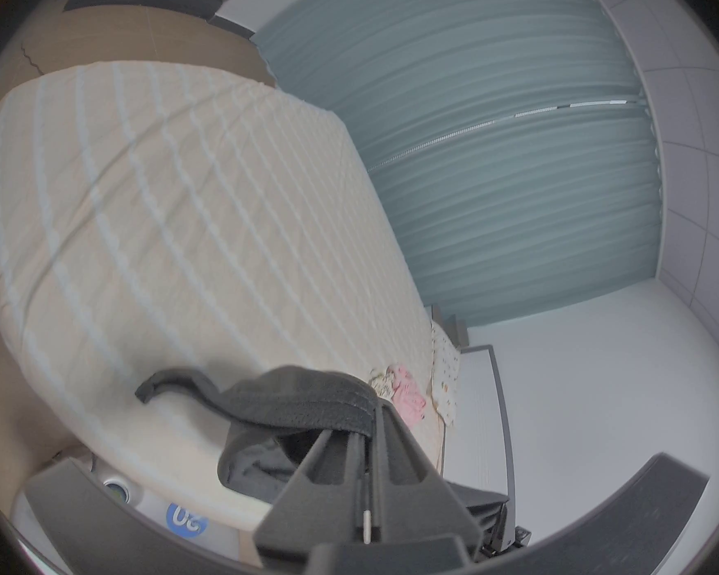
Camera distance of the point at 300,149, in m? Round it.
0.59 metres.
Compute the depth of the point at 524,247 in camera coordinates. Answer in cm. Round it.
140 centimetres.
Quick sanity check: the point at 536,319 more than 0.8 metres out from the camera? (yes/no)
Yes.
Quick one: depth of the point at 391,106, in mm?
1176 millimetres.
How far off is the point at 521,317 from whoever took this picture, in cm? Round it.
171 centimetres.
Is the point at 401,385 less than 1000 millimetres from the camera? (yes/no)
Yes.
